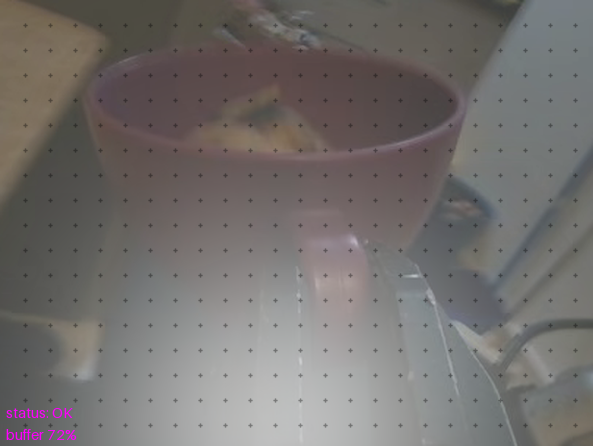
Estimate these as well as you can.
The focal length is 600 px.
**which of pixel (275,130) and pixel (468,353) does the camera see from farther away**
pixel (275,130)

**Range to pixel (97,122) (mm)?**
about 132 mm

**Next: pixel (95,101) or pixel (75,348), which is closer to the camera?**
pixel (95,101)

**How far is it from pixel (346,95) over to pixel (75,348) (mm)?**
about 1024 mm

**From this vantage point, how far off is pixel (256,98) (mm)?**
about 187 mm

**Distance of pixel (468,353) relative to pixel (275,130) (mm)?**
about 110 mm

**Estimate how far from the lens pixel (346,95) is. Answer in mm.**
about 209 mm

